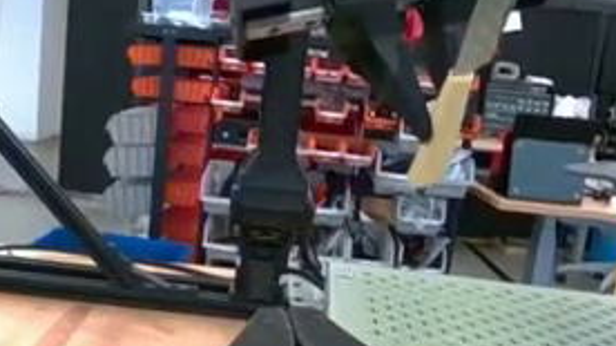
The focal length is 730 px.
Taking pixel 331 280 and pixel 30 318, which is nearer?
pixel 331 280

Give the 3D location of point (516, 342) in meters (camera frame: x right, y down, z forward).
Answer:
(0.098, 0.081, 0.353)

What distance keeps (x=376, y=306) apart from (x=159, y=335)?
363mm

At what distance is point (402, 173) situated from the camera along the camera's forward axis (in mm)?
2338

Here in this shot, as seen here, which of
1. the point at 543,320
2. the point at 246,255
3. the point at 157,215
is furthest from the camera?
the point at 157,215

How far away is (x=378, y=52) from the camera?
1.243 feet

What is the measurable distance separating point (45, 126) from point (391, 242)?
3296mm

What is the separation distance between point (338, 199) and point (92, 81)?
2140 millimetres

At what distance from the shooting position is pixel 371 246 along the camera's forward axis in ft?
7.786

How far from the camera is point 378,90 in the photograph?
1.305ft

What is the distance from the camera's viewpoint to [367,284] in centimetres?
41.6

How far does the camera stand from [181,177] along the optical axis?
2.669 m

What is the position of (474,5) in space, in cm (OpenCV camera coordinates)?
(8.3, -8.6, 38.7)

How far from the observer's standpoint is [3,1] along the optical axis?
469.3 cm

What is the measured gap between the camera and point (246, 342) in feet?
0.289

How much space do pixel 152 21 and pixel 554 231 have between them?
160.9 cm

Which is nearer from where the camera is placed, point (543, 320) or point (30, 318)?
point (543, 320)

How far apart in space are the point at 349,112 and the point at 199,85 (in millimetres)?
603

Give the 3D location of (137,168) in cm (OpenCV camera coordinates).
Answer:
(-66.9, -1.8, 272.7)

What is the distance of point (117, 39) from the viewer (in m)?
3.922

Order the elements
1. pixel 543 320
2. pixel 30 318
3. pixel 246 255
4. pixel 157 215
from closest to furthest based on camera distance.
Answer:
pixel 543 320 → pixel 30 318 → pixel 246 255 → pixel 157 215

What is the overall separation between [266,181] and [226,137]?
168.8 centimetres

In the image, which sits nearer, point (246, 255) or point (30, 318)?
point (30, 318)
